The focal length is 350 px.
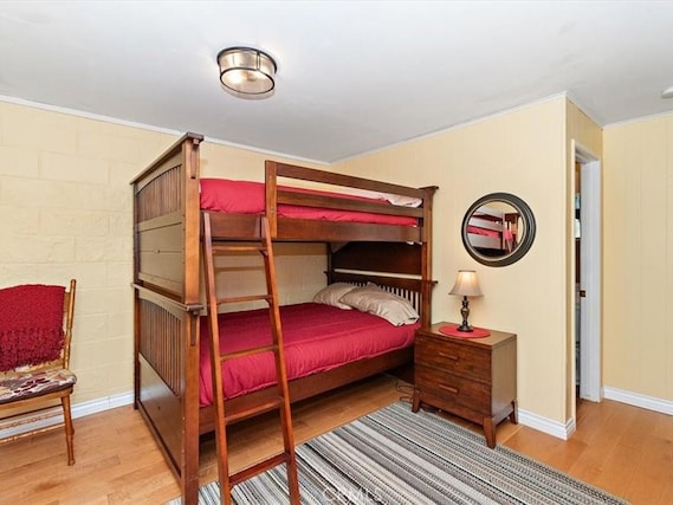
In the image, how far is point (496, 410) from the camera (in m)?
2.35

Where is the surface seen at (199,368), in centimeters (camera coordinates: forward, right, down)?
(184, -71, 61)

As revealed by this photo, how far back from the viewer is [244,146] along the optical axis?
377 centimetres

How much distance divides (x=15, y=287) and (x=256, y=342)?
1706 millimetres

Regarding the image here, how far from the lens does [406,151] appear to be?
3.52 meters

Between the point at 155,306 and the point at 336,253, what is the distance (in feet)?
7.62

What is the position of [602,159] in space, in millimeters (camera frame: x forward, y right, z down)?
(3018, 2393, -839)

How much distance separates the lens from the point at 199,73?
7.28 feet

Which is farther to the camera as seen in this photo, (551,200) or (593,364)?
(593,364)

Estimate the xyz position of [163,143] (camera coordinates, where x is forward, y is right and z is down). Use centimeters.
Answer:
(325, -158, -100)

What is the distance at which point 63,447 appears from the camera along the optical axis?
2401 millimetres

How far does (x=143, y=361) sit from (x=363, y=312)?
6.22 feet

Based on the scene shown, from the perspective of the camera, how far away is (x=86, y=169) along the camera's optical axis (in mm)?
2914

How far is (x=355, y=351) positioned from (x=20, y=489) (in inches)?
82.4

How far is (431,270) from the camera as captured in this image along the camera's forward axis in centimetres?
317

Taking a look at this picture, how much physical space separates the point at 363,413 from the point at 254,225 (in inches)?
70.0

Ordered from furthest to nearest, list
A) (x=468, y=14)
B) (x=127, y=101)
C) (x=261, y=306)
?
(x=261, y=306), (x=127, y=101), (x=468, y=14)

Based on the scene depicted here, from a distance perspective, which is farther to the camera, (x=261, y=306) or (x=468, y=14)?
(x=261, y=306)

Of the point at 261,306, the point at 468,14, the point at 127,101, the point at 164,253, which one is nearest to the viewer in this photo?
the point at 468,14

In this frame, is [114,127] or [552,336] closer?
[552,336]

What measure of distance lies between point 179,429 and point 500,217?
8.64ft

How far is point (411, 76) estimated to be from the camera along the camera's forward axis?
2218mm

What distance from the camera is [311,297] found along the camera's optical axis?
4313 mm
